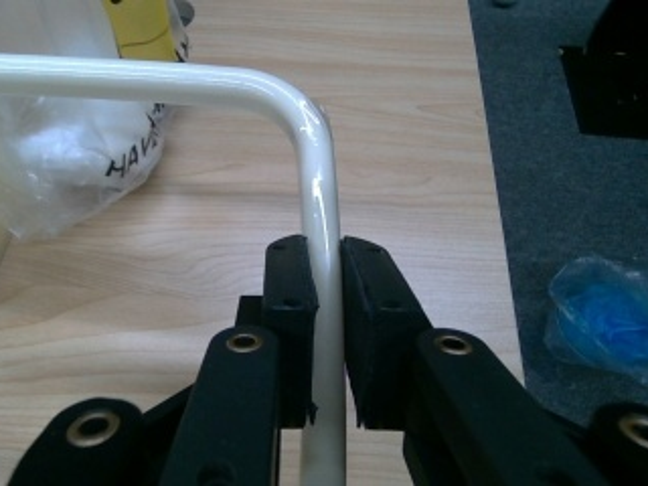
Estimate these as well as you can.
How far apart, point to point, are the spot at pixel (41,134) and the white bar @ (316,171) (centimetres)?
Approximately 18.2 cm.
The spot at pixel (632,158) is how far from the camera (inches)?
Approximately 45.7 in.
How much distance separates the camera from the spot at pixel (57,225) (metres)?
Approximately 0.242 m.
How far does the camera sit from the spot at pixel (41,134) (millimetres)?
Approximately 211 mm.
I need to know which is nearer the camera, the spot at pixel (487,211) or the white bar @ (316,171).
The white bar @ (316,171).
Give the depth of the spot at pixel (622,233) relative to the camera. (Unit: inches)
Approximately 41.5 in.
